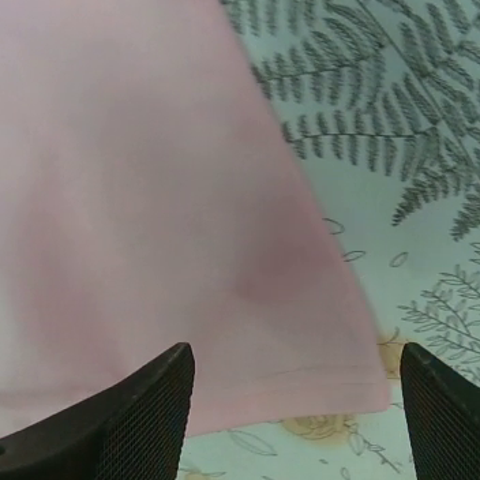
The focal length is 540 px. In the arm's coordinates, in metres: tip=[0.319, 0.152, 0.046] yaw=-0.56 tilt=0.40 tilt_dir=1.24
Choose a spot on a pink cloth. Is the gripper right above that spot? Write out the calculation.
Pink cloth: pixel (89, 199)
Spot straight below the gripper: (307, 292)
Gap right in the picture ≈ -0.071 m
Gap up in the picture ≈ 0.030 m
Picture right, in the arm's axes = (cos(yaw), sin(yaw)) = (cos(-0.56), sin(-0.56)) = (0.847, -0.531)
Picture up, in the arm's axes = (-sin(yaw), cos(yaw)) = (0.531, 0.847)
Move = gap right · picture right + gap up · picture up = -0.071 · (0.847, -0.531) + 0.030 · (0.531, 0.847) = (-0.044, 0.063) m
Target = tip + move = (0.319, 0.152) + (-0.044, 0.063) = (0.275, 0.215) m
Distance to move = √((-0.044)² + 0.063²) = 0.077 m
Lined up (within 0.02 m)? 0.077 ≥ 0.02, so no
